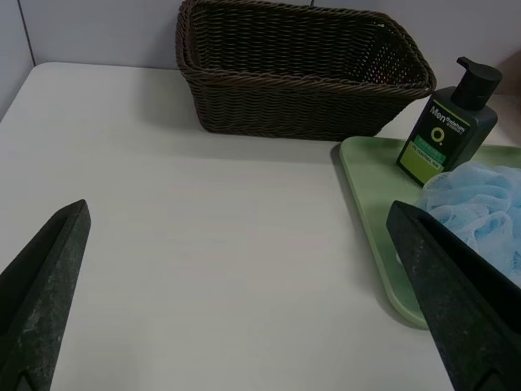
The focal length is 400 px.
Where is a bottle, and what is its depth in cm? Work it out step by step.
Position in the image: (456, 122)
Endpoints: (426, 104), (481, 143)
Size in the image = √((481 - 426)² + (143 - 104)²) = 67 px
Real size ≈ 6.7 cm
Depth = focal length · real size / size in the image = 400 · 6.7 / 67 = 40.0 cm
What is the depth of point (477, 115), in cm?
39.5
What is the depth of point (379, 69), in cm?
55.1
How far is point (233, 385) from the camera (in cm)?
30.6
